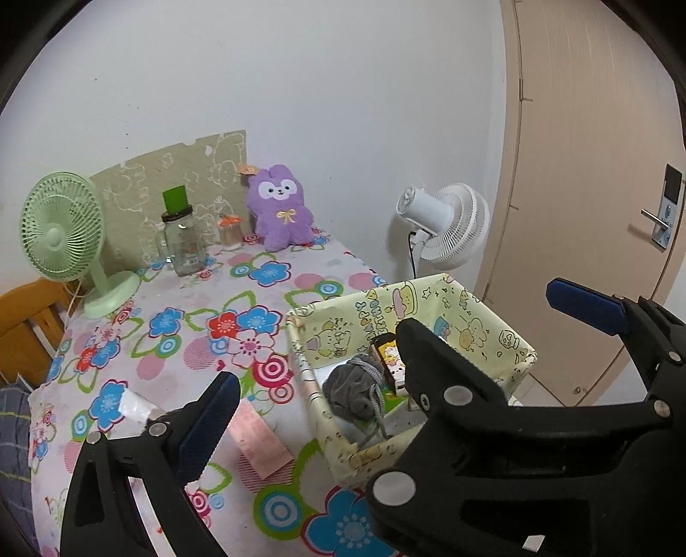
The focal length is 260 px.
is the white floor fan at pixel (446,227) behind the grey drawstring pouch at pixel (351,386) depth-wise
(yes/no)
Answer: yes
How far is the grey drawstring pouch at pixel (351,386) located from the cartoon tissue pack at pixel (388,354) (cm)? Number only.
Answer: 6.1
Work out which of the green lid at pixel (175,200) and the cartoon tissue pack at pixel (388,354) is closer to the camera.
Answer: cartoon tissue pack
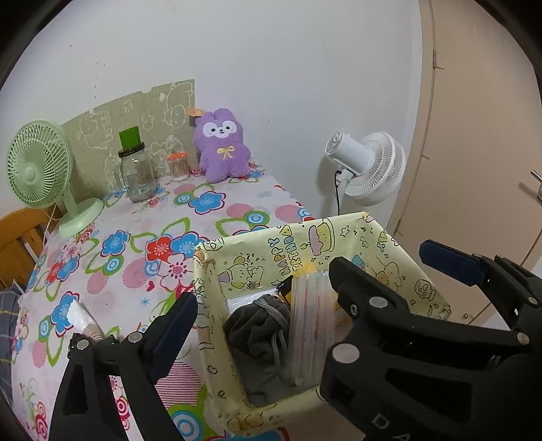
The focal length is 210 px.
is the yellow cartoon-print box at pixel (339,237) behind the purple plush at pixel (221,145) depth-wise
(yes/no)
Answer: no
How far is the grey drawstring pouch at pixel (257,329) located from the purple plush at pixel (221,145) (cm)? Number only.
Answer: 45.1
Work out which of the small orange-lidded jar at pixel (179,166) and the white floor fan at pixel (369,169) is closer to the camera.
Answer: small orange-lidded jar
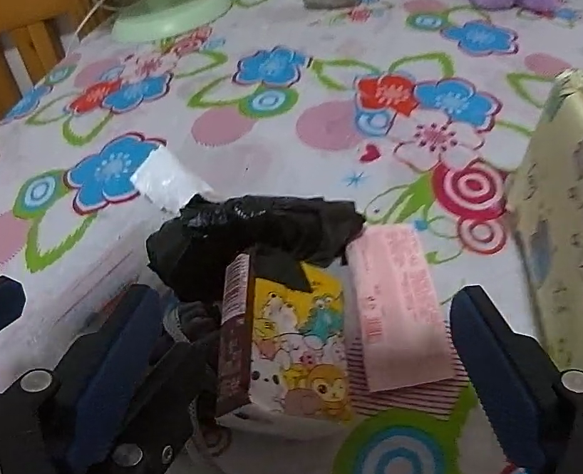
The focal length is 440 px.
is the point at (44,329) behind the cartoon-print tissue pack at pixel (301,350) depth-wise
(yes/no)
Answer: yes
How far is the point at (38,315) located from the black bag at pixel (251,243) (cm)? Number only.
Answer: 14.5
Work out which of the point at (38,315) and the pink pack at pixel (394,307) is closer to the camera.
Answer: pink pack at pixel (394,307)
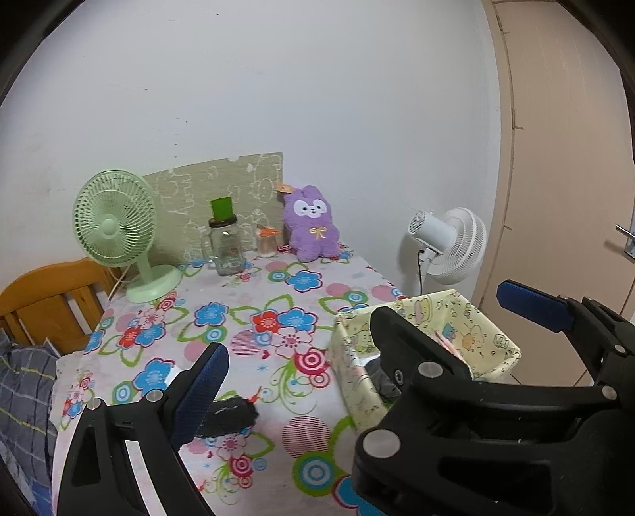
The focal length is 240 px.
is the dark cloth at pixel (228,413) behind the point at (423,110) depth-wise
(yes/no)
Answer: no
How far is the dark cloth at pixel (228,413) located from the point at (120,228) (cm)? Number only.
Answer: 40.2
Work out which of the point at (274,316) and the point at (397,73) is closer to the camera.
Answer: point at (274,316)
